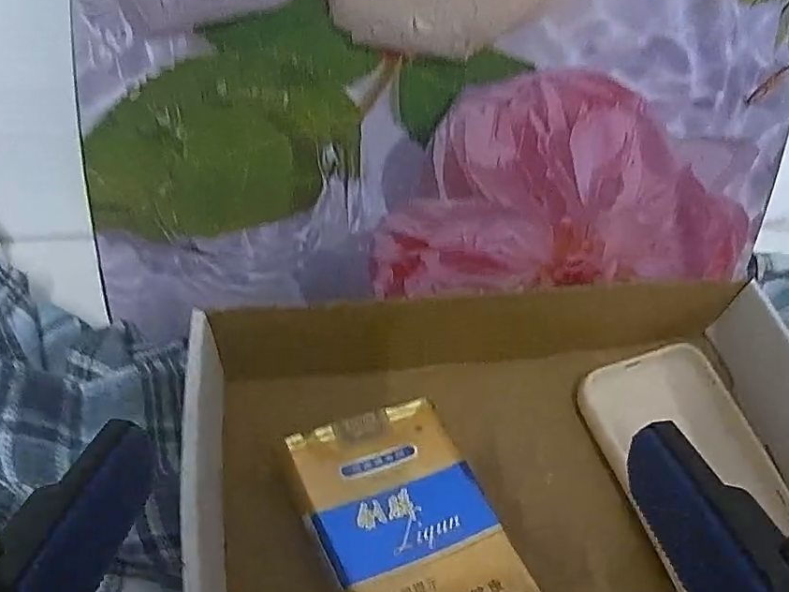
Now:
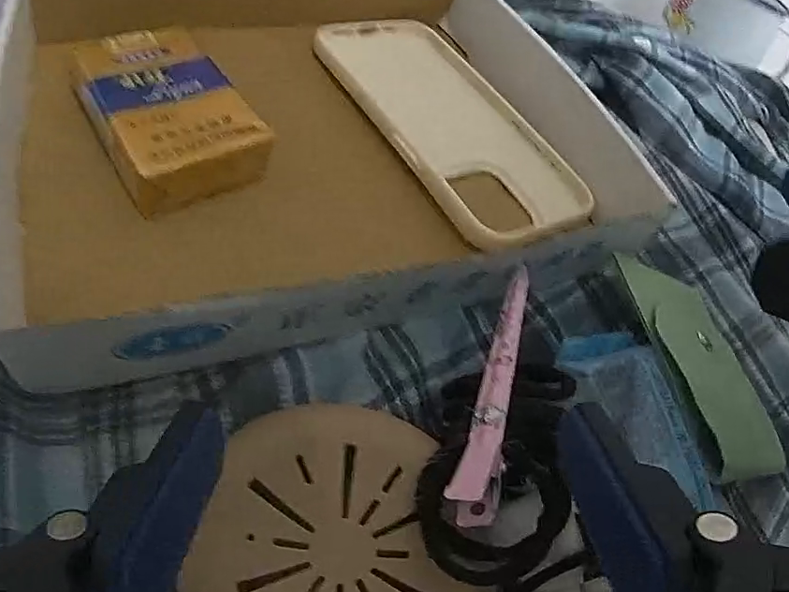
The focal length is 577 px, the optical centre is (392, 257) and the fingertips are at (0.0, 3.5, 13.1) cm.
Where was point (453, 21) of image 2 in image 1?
[721, 332]
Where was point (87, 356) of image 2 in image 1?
out of view
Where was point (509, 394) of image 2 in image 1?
out of view
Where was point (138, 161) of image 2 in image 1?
out of view
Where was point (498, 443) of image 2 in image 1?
out of view
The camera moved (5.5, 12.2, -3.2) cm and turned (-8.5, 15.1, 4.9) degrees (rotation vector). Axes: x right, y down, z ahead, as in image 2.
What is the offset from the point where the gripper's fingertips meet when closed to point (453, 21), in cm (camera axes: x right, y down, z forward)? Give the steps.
In image 1: (721, 332)
Lens distortion: too large to triangulate
Estimated depth ~ 31.1 cm
Right of the camera ~ 3.5 cm
Down from the camera ~ -13.6 cm
From the fingertips = (right, down, depth) - fingertips = (3.5, -13.6, 31.1) - (0.0, 3.5, 13.1) = (3.5, -17.1, 18.0) cm
Between the fingers? no
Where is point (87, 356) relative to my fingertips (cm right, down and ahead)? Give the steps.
In image 1: out of view, so can't triangulate
Estimated depth ~ 12.8 cm
Right of the camera ~ -7.6 cm
Down from the camera ~ 2.5 cm
From the fingertips = (right, down, depth) - fingertips = (-7.6, 2.5, 12.8) - (0.0, 3.5, 13.1) = (-7.6, -1.0, -0.3) cm
Between the fingers? no
